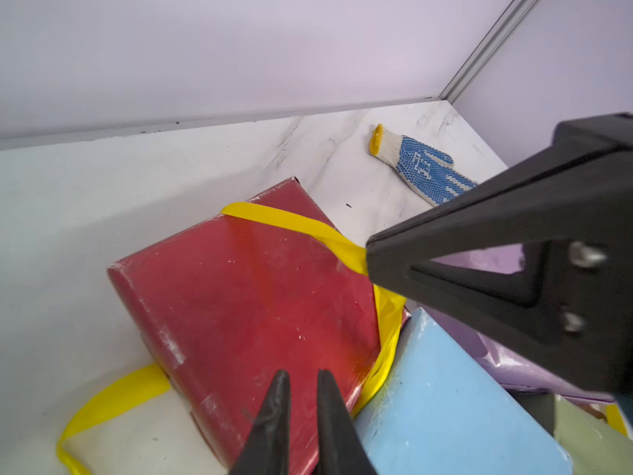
Please report the distance between the lens and the point at [22, 234]. No need to be exact.
Answer:
Approximately 185 millimetres.
How far off is the point at [35, 182] from whoever took this picture? No need to be exact.
Answer:
Approximately 203 millimetres.
the point at [376, 424] vs the point at [590, 367], which is further away
Answer:
The point at [376, 424].
The point at [495, 204] closer than the point at [482, 440]? Yes or no?
Answer:
Yes.
How far away from the viewer does the point at [275, 422] sit? No need to be exact.
Answer:
Approximately 70 millimetres.
